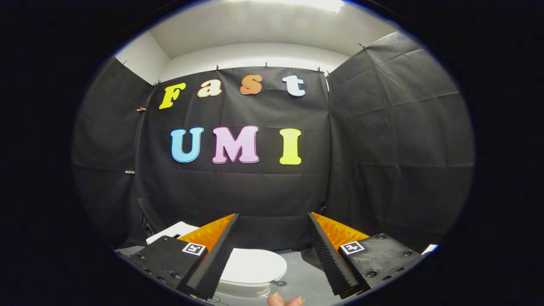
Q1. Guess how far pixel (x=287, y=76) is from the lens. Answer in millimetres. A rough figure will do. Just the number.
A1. 1096

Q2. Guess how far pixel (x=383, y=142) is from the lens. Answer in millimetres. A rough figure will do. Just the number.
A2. 626

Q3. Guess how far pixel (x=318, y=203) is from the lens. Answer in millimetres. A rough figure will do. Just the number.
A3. 1071

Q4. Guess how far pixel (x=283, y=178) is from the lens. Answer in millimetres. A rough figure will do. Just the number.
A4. 1042

